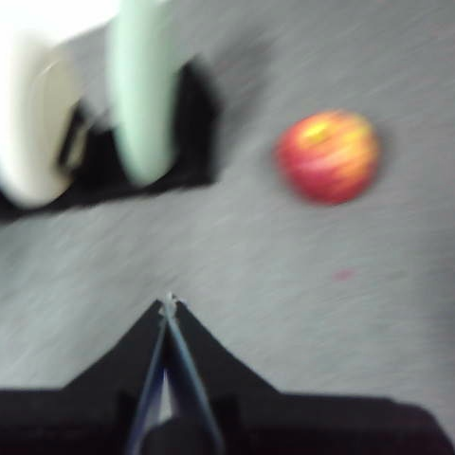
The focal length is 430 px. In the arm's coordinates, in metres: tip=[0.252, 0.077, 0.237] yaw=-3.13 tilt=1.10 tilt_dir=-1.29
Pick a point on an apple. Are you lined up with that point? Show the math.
Apple: pixel (328, 156)
Going straight down, the gripper lands at: (318, 447)
Error right in the picture ≈ 0.060 m
Error up in the picture ≈ 0.187 m
Picture right, in the arm's axes = (cos(yaw), sin(yaw)) = (cos(-3.13), sin(-3.13)) = (-1.000, -0.012)
Picture up, in the arm's axes = (-sin(yaw), cos(yaw)) = (0.012, -1.000)
Move = error right × picture right + error up × picture up = 0.060 × (-1.000, -0.012) + 0.187 × (0.012, -1.000) = (-0.058, -0.188) m
New position = tip + move = (0.252, 0.077) + (-0.058, -0.188) = (0.194, -0.111) m
Distance to move = √((-0.058)² + (-0.188)²) = 0.197 m
Lined up (within 0.02 m)? 0.197 ≥ 0.02, so no
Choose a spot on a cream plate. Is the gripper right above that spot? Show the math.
Cream plate: pixel (27, 134)
Going straight down, the gripper lands at: (318, 447)
Error right in the picture ≈ -0.204 m
Error up in the picture ≈ 0.276 m
Picture right, in the arm's axes = (cos(yaw), sin(yaw)) = (cos(-3.13), sin(-3.13)) = (-1.000, -0.012)
Picture up, in the arm's axes = (-sin(yaw), cos(yaw)) = (0.012, -1.000)
Move = error right × picture right + error up × picture up = -0.204 × (-1.000, -0.012) + 0.276 × (0.012, -1.000) = (0.207, -0.274) m
New position = tip + move = (0.252, 0.077) + (0.207, -0.274) = (0.459, -0.197) m
Distance to move = √(0.207² + (-0.274)²) = 0.343 m
Lined up (within 0.02 m)? 0.343 ≥ 0.02, so no
